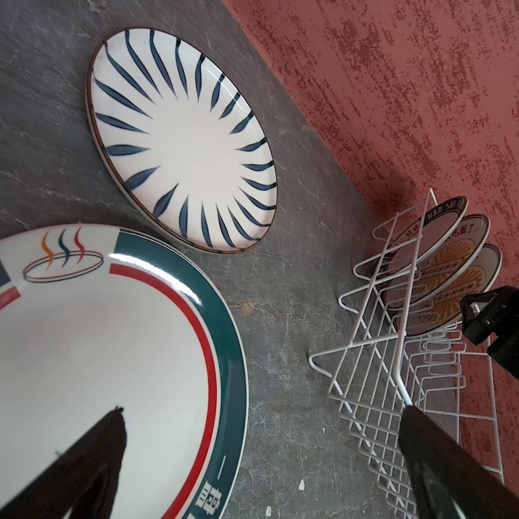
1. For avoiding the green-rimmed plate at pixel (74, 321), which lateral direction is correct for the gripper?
Right.
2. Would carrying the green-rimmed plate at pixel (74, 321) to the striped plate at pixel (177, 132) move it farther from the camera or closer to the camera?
Farther.
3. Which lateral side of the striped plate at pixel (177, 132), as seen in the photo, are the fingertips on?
Right.
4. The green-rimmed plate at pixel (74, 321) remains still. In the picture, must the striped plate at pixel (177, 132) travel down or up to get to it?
Down.
